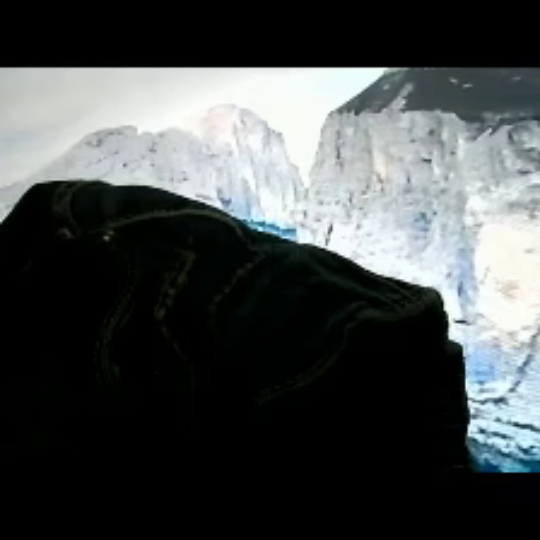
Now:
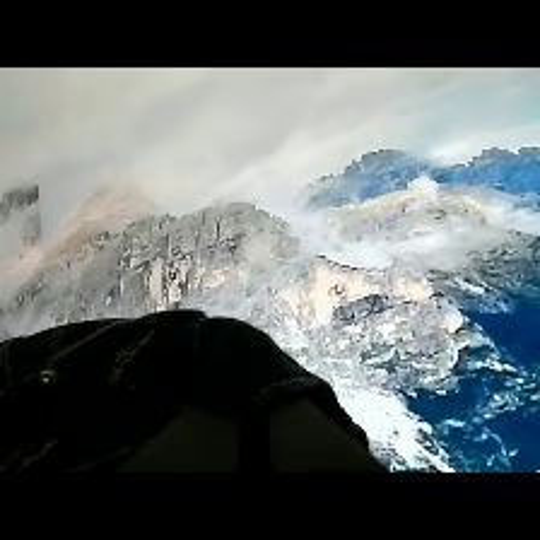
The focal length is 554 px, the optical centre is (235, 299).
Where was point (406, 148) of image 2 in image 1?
out of view
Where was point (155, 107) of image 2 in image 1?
out of view
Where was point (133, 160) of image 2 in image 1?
out of view
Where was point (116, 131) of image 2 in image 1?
out of view
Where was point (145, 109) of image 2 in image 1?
out of view
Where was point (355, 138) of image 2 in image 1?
out of view
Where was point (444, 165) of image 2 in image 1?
out of view
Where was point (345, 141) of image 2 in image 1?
out of view
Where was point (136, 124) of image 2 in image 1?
out of view
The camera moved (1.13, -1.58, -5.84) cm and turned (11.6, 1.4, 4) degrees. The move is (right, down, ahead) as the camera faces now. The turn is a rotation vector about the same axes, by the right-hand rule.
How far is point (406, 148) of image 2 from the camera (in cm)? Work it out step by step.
In image 1: out of view, so can't triangulate
Depth by eye ≈ 39.0 cm
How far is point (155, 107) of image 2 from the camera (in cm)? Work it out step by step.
In image 1: out of view, so can't triangulate
Depth by eye ≈ 47.9 cm
